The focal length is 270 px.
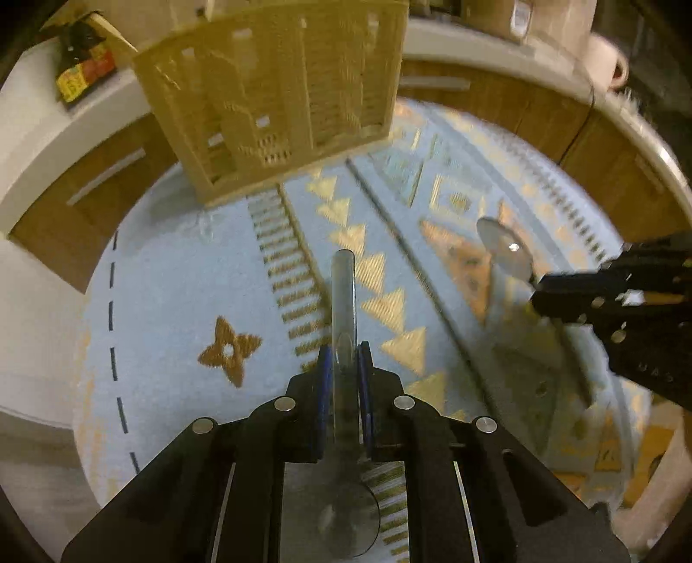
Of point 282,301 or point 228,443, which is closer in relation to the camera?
point 228,443

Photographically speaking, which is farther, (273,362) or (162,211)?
(162,211)

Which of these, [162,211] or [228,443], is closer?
[228,443]

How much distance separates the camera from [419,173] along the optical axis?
0.197 metres

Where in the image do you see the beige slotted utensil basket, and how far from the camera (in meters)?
(277, 98), 0.131 meters

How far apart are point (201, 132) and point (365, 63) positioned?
0.116 metres

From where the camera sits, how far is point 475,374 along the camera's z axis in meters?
0.130

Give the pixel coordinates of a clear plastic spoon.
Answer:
(343,299)

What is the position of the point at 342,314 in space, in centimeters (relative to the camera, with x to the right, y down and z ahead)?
(-0.2, 1.4, 13.9)

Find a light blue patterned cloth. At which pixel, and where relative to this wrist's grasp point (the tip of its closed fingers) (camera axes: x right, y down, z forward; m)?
[173, 282], offset (-0.116, -0.038, 0.023)

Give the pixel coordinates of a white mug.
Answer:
(606, 65)

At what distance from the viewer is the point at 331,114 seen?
0.160 metres

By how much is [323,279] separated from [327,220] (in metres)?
0.044

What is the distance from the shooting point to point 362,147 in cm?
20.1

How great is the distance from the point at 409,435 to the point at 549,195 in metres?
0.268

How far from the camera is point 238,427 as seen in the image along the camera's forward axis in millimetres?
72

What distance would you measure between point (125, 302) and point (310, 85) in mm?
197

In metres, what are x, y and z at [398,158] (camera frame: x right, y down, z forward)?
(0.045, -0.110, 0.205)

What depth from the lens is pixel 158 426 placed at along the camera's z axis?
4.41 inches

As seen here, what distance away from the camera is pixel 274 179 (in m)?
0.187

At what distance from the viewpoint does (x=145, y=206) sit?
0.186 metres
